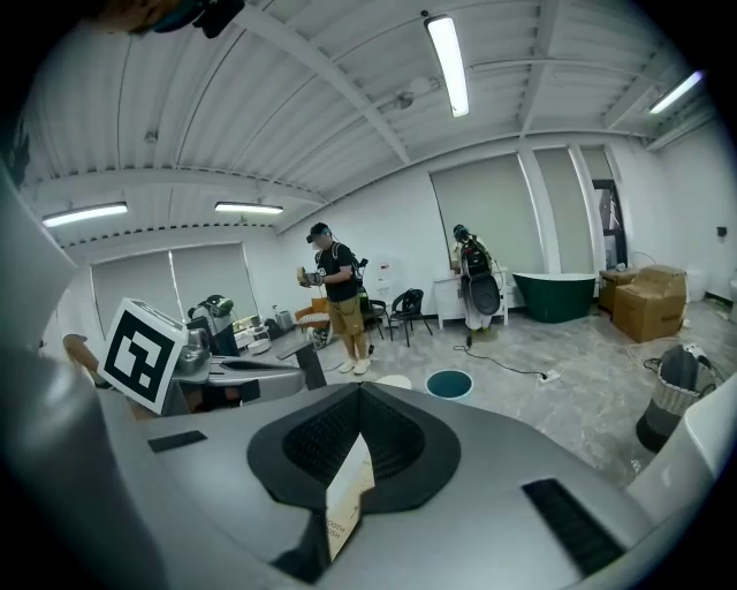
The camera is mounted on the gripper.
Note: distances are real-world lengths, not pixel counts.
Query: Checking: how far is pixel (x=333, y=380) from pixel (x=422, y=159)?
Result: approximately 3449 mm
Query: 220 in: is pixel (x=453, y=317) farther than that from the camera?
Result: no
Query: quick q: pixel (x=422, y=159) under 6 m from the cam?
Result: yes
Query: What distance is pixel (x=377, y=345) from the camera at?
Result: approximately 2501 mm
